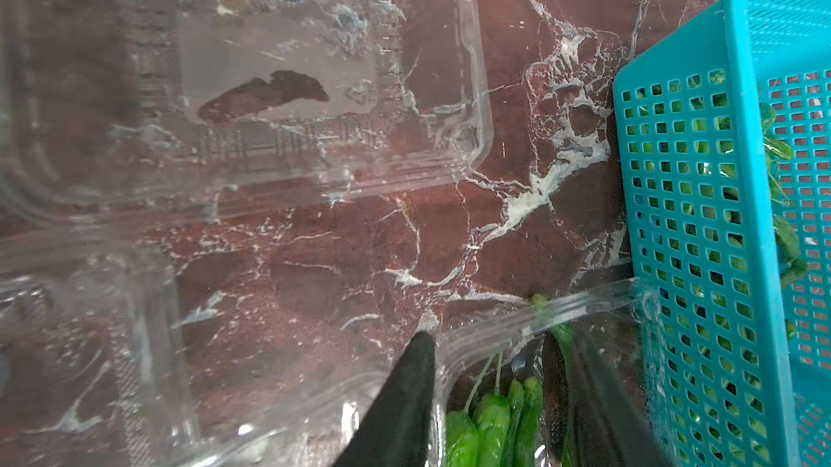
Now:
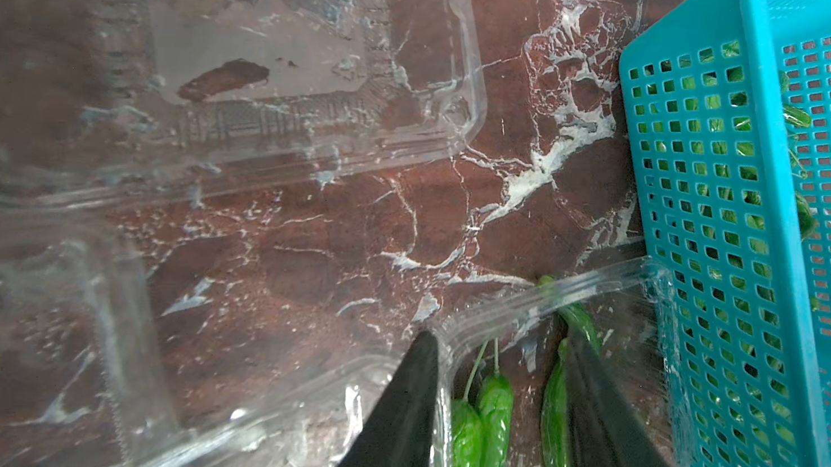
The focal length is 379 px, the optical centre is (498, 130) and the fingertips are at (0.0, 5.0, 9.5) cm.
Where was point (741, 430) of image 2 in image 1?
[720, 449]
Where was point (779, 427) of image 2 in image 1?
[756, 445]
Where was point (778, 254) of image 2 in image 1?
[757, 271]
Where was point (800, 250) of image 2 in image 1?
[776, 268]
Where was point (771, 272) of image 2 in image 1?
[749, 289]
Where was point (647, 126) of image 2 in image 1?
[637, 146]
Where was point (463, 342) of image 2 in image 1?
[458, 360]
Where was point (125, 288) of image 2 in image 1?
[143, 300]
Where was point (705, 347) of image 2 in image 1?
[686, 364]
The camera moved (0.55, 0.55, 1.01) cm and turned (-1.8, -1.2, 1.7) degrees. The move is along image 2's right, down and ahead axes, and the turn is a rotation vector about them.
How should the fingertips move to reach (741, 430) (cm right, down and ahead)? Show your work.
Match in image 1: (720, 449)
Lens distortion: small
Corrected for the turn = (720, 449) rotated by (1.8, 1.2, -1.7) degrees = (734, 426)
Shift in x = 734 − 741 = -7 px, too small to triangulate
Depth ≈ 19.3 cm
Right of the camera ≈ 12.4 cm
Down from the camera ≈ 14.3 cm
From the fingertips = (right, down, depth) − fingertips = (12.4, 14.3, 19.3) − (0.0, 5.0, 9.5) = (12.4, 9.3, 9.8) cm
Between the fingers? no
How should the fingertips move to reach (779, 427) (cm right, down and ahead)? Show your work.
Match in image 1: (756, 445)
Lens distortion: small
Corrected for the turn = (756, 445) rotated by (1.8, 1.2, -1.7) degrees = (770, 422)
Shift in x = 770 − 779 = -9 px, too small to triangulate
Depth ≈ 16.9 cm
Right of the camera ≈ 12.6 cm
Down from the camera ≈ 12.4 cm
From the fingertips = (right, down, depth) − fingertips = (12.6, 12.4, 16.9) − (0.0, 5.0, 9.5) = (12.6, 7.4, 7.4) cm
Between the fingers? no
